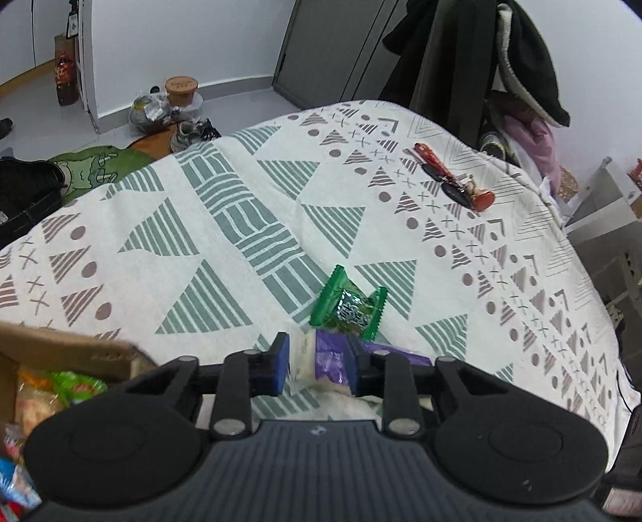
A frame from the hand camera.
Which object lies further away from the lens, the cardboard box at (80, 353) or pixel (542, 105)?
Pixel (542, 105)
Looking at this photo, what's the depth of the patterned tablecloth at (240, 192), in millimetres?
Approx. 292 millimetres
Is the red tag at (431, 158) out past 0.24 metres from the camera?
Yes
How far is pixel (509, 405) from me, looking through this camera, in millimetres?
Approx. 58 millimetres
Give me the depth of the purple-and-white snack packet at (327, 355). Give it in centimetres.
Approx. 20.4 centimetres
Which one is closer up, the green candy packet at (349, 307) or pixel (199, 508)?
Pixel (199, 508)
